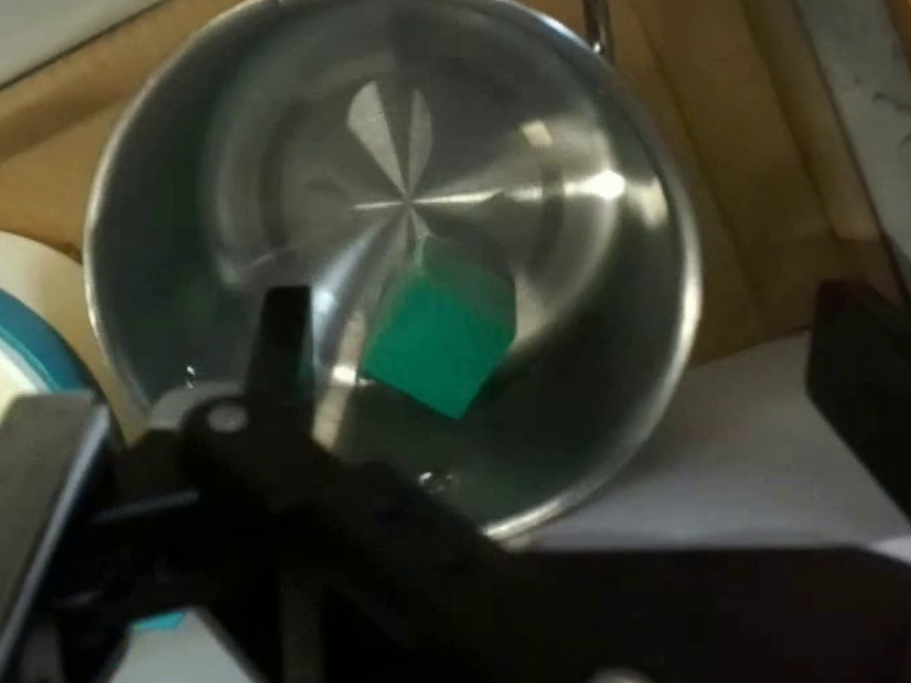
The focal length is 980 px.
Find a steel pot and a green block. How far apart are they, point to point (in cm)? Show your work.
Steel pot: at (274, 124), depth ≈ 24.5 cm
Green block: at (440, 330), depth ≈ 23.5 cm
Gap in the image plane ≈ 6.5 cm
Depth gap = 24.5 − 23.5 = 1.0 cm
Total distance = √(gap in the image plane² + depth gap²) = √(6.5² + 1.0²) = 6.6 cm
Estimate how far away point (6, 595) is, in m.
0.086
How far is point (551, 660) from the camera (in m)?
0.075
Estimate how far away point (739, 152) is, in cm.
23.8
